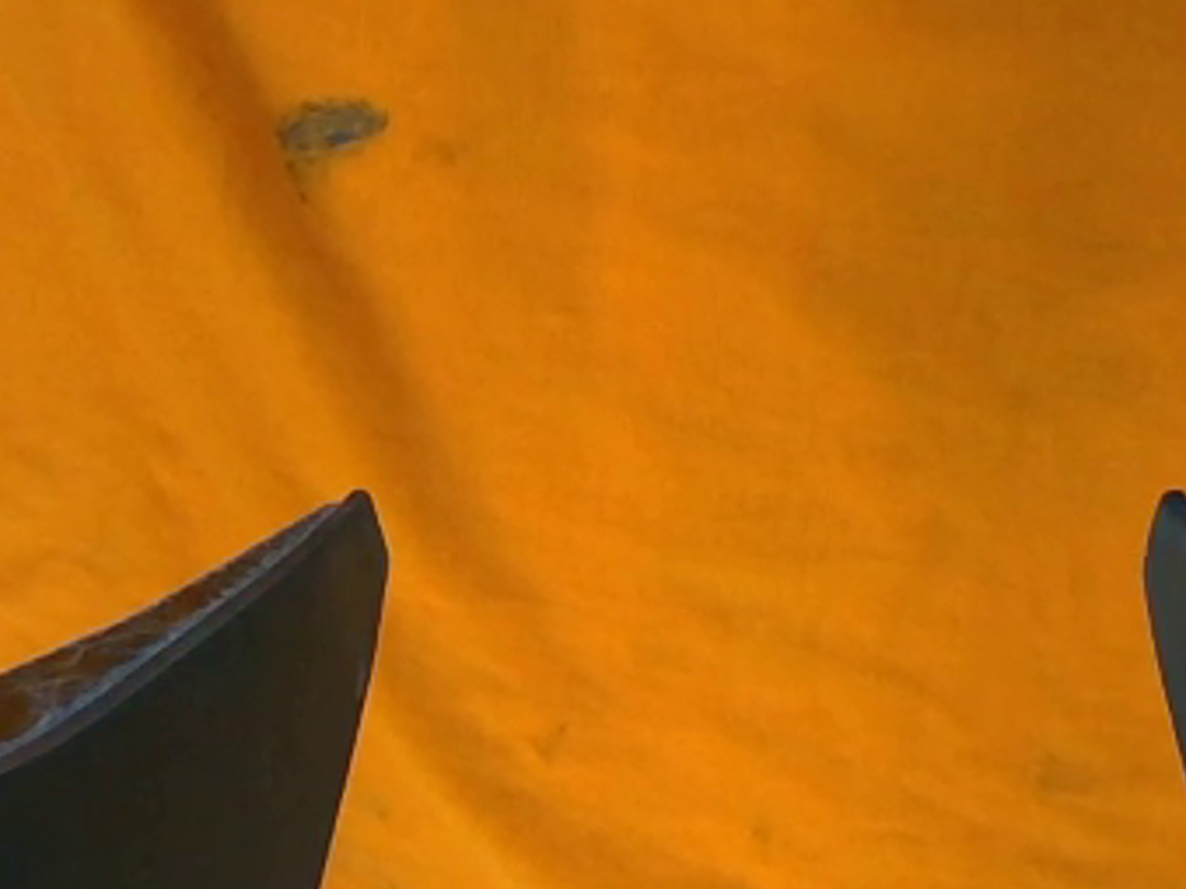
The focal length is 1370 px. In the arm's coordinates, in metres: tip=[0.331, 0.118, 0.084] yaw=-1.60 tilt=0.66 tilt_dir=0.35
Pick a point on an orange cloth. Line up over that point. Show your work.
Orange cloth: pixel (1019, 22)
Where the gripper would land: (889, 367)
Offset right in the picture ≈ 0.018 m
Offset up in the picture ≈ 0.053 m
Picture right, in the arm's axes = (cos(yaw), sin(yaw)) = (cos(-1.60), sin(-1.60)) = (-0.029, -1.000)
Picture up, in the arm's axes = (-sin(yaw), cos(yaw)) = (1.000, -0.029)
Move = offset right * picture right + offset up * picture up = 0.018 * (-0.029, -1.000) + 0.053 * (1.000, -0.029) = (0.052, -0.020) m
Goal = tip + move = (0.331, 0.118) + (0.052, -0.020) = (0.383, 0.098) m
Distance to move = sqrt(0.052^2 + (-0.020)^2) = 0.056 m
Lined up before moving (within 0.02 m)? 0.056 >= 0.02, so no
